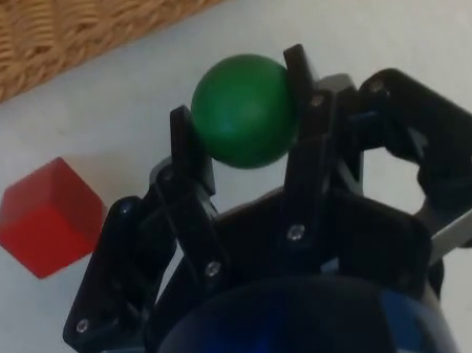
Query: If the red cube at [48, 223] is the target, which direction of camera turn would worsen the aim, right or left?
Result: Right.
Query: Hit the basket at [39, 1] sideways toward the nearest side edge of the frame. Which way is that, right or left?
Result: Left.
